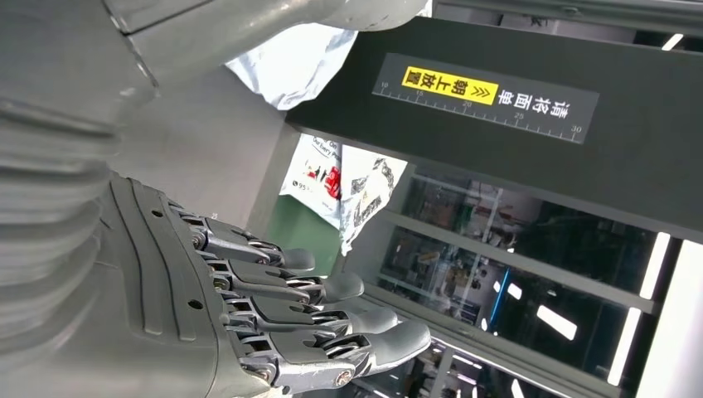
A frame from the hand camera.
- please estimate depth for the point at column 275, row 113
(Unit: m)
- Maybe 0.371 m.
